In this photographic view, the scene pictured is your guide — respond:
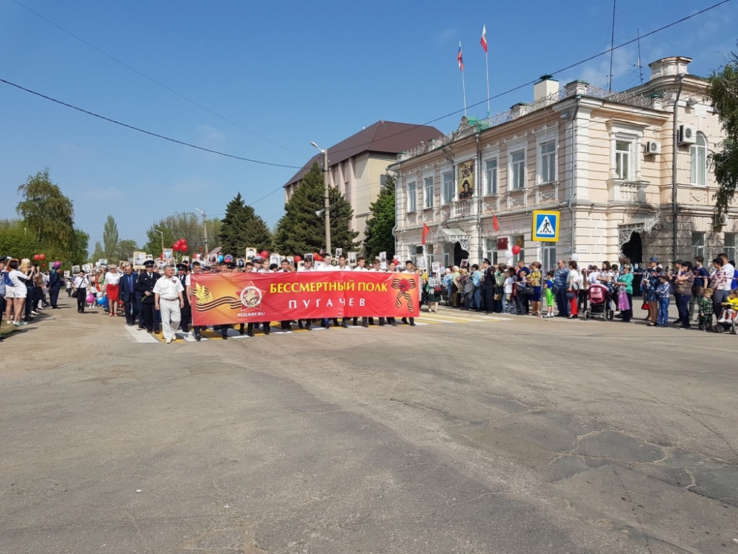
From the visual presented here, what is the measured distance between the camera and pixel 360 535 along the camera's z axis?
3641 mm

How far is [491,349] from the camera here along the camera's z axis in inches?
435

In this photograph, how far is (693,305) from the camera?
16.4m

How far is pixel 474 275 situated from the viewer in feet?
73.2

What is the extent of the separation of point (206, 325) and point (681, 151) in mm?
26356

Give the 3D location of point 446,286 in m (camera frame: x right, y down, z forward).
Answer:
(3.42, 0.40, 24.72)

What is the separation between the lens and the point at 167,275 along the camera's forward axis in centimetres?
1300

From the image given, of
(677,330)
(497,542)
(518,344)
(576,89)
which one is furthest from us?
(576,89)

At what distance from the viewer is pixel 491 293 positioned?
21.1 meters

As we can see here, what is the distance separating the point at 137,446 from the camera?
556cm

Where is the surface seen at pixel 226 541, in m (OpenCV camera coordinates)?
(-0.91, 1.70, 3.60)

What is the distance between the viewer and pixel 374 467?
189 inches

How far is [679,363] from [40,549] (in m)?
9.23

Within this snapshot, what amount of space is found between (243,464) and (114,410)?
283 cm

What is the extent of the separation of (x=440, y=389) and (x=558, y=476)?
3.12 metres

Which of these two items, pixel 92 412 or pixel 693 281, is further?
pixel 693 281

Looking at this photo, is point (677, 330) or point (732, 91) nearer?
point (677, 330)

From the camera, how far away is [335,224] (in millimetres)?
53375

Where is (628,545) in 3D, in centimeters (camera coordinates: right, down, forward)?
(161, 167, 349)

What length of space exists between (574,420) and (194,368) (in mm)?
6270

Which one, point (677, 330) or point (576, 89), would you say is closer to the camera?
point (677, 330)

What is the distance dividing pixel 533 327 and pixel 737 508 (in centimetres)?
1230

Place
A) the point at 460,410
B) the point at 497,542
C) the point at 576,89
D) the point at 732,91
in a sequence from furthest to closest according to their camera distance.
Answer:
the point at 576,89 > the point at 732,91 > the point at 460,410 > the point at 497,542
